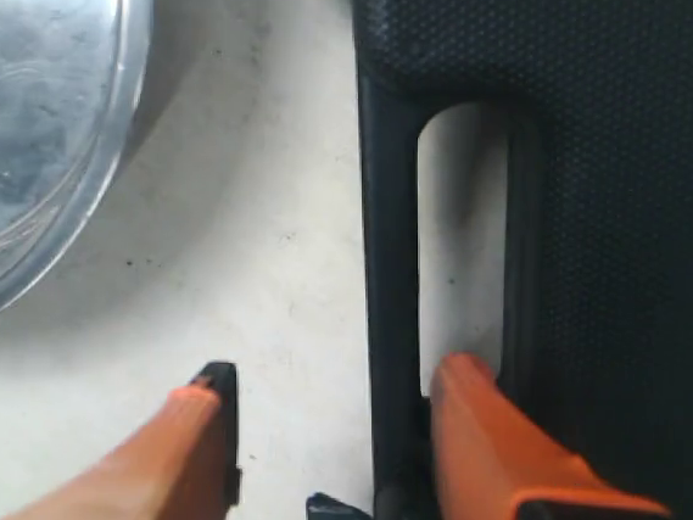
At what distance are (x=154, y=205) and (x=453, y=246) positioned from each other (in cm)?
9.4

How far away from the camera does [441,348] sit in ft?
0.631

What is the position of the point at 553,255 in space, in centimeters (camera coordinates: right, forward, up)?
(4.6, 13.3, 0.1)

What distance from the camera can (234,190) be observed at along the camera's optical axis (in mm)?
185

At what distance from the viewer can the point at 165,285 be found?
0.198 m

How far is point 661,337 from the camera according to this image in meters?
0.137

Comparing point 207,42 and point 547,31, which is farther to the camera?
point 207,42

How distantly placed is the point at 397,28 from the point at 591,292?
2.78 inches

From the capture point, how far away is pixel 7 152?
189 mm

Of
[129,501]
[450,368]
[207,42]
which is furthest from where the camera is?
[207,42]

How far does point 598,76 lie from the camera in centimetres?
12.1

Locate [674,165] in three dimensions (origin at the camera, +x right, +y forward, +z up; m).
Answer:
(0.068, 0.125, 0.020)

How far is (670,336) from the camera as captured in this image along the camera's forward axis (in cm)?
13.7

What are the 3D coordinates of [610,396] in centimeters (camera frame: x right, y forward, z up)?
(6.1, 14.1, -3.1)

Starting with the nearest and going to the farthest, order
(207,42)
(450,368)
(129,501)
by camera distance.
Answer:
(129,501) → (450,368) → (207,42)

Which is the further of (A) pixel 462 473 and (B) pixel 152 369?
(B) pixel 152 369

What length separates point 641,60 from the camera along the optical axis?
0.395 feet

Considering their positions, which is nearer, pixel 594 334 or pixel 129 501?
pixel 129 501

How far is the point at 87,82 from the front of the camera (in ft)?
0.587

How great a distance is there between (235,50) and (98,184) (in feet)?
0.182

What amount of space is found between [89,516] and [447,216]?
0.435 feet

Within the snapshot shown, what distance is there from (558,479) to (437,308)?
110 mm

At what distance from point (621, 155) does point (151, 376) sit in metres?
0.163
